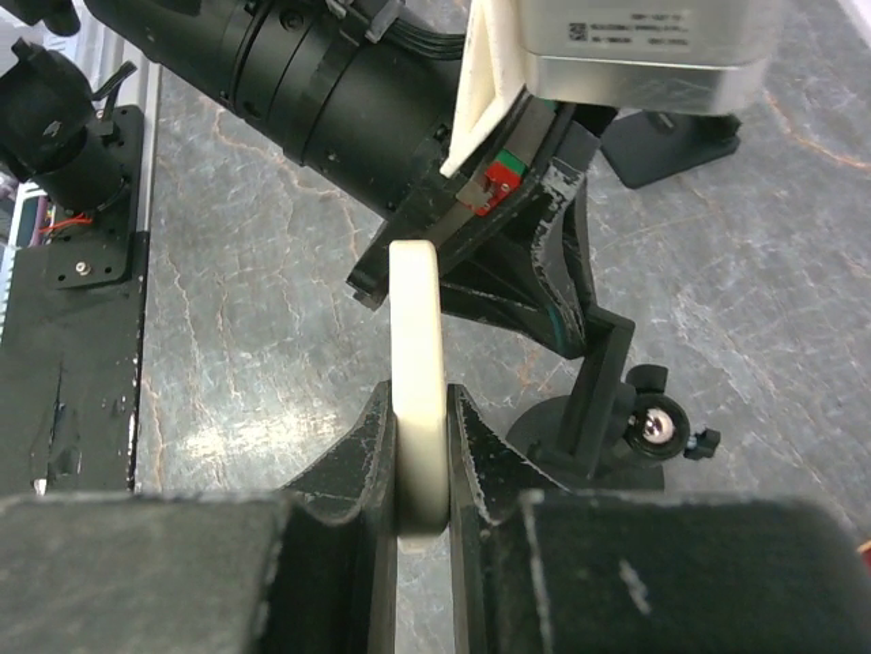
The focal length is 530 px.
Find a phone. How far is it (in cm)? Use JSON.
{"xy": [417, 314], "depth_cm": 12.3}
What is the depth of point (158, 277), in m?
0.455
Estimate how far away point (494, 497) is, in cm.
7.6
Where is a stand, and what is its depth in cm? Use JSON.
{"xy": [599, 395], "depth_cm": 20.3}
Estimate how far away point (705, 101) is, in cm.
9.1
